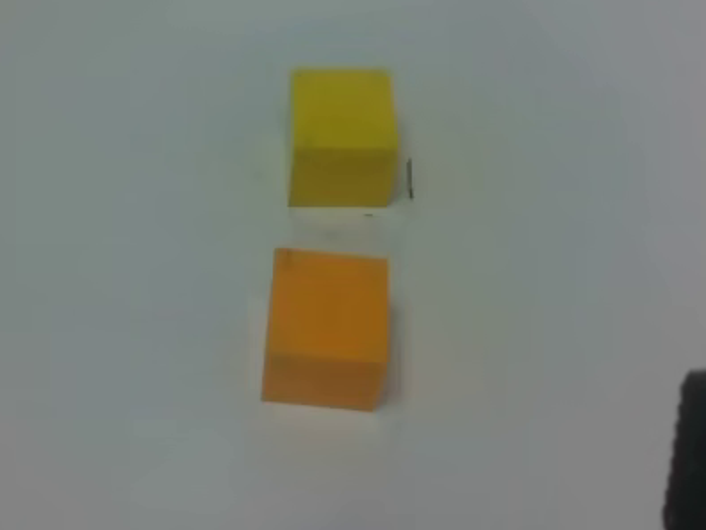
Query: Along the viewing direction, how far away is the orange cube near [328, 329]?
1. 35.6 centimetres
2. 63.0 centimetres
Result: 1. 35.6 centimetres
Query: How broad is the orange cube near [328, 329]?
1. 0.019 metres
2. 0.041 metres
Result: 2. 0.041 metres
